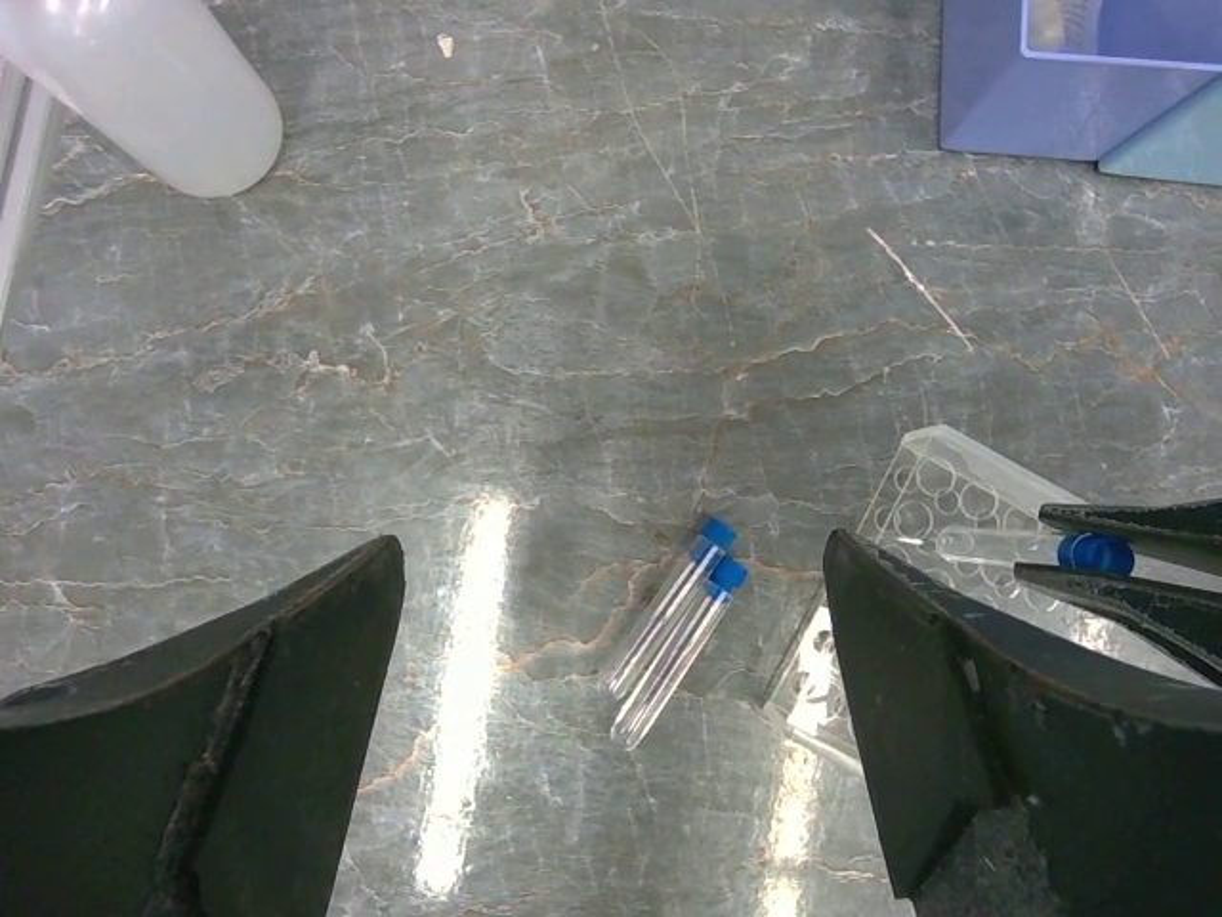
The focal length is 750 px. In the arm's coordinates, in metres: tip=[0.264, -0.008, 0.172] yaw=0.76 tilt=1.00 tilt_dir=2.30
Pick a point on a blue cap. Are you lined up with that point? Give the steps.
Blue cap: at (1079, 553)
Going straight down, the gripper lands at: (602, 554)
Offset right in the picture ≈ 0.131 m
Offset up in the picture ≈ 0.000 m
Picture right, in the arm's axes = (cos(yaw), sin(yaw)) = (cos(0.76), sin(0.76)) = (0.725, 0.689)
Picture up, in the arm's axes = (-sin(yaw), cos(yaw)) = (-0.689, 0.725)
Move = offset right × picture right + offset up × picture up = 0.131 × (0.725, 0.689) + 0.000 × (-0.689, 0.725) = (0.095, 0.090) m
Target = tip + move = (0.264, -0.008) + (0.095, 0.090) = (0.359, 0.082) m
Distance to move = √(0.095² + 0.090²) = 0.131 m
Lined up (within 0.02 m)? 0.131 ≥ 0.02, so no
